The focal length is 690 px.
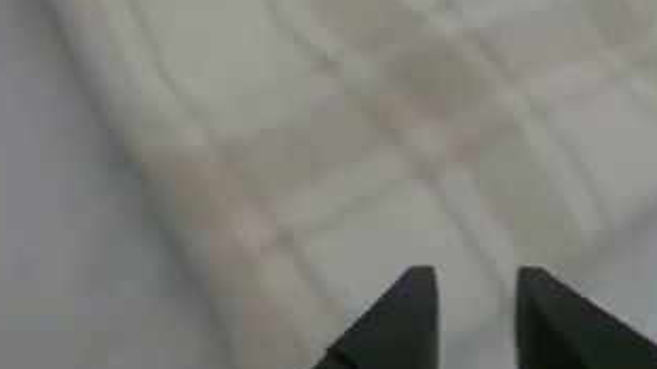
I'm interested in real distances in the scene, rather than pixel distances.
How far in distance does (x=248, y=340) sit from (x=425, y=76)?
8.6 centimetres

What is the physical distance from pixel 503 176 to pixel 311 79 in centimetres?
5.9

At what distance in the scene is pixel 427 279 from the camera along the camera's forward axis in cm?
9.7

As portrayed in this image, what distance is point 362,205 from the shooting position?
18.2 cm

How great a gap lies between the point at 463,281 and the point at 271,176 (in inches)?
2.25

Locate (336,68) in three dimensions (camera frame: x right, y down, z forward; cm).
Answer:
(0.3, -3.2, 19.0)

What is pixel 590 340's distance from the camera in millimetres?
76

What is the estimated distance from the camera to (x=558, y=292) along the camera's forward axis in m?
0.092

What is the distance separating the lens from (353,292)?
0.576 feet

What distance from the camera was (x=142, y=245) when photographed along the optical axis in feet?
0.556

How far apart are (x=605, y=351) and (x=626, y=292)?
0.119 m

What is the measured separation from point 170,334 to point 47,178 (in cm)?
4.8

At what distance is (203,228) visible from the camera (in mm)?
173

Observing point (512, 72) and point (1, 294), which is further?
point (512, 72)

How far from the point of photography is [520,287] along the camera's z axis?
0.098 metres

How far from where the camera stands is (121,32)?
18.4 cm

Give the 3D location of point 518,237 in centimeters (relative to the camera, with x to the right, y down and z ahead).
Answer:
(5.2, 1.4, 18.3)

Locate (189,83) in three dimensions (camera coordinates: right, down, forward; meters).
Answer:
(-0.035, -0.026, 0.182)

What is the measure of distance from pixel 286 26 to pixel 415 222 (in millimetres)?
65
